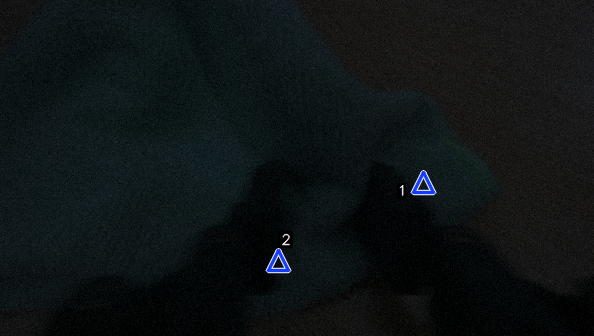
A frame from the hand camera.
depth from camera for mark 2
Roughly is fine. I'd estimate 8 centimetres.
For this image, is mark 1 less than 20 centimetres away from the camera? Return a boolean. true
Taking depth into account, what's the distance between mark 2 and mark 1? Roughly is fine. Close to 5 centimetres.
